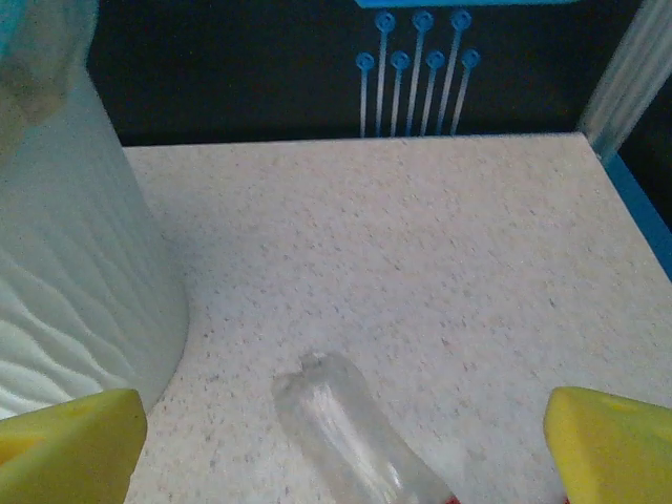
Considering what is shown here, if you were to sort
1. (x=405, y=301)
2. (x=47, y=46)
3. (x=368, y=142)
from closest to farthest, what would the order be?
1. (x=47, y=46)
2. (x=405, y=301)
3. (x=368, y=142)

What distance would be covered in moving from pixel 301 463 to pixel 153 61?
0.40 meters

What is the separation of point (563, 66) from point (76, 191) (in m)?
0.47

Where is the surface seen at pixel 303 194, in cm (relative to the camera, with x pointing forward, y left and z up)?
(43.2, 3.5, 6.4)

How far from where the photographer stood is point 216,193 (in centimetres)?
43.5

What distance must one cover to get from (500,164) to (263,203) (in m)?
0.26

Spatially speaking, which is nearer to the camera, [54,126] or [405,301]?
[54,126]

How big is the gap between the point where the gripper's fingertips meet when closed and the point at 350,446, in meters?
0.22

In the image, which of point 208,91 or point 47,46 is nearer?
point 47,46

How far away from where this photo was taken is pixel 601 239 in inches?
15.37

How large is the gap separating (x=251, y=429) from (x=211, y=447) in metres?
0.03

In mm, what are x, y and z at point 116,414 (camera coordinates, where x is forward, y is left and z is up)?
(83, 45, -32)

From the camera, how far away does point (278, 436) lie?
292mm

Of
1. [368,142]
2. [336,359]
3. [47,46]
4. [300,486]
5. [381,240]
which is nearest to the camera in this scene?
[47,46]

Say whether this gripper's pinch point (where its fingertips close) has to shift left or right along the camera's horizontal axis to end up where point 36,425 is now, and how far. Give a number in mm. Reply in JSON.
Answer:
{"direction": "left", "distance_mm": 55}

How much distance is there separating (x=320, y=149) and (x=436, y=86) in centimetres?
14.5

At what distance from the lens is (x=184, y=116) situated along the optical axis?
0.47 meters

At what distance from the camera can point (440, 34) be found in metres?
0.41

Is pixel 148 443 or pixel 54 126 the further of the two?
pixel 148 443

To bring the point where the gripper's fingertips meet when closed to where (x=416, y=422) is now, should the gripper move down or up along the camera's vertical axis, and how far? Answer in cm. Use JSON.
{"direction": "down", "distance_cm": 8.6}

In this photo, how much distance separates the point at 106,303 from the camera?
23.3cm

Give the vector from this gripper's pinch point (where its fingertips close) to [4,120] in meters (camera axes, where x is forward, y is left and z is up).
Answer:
(0.051, 0.119, 0.083)

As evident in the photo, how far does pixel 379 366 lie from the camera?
0.32 m

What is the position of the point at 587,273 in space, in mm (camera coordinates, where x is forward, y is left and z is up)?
(368, -226, -16)

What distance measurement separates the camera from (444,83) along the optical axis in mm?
447

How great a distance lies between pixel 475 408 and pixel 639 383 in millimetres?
130

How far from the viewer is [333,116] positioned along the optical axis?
1.561ft
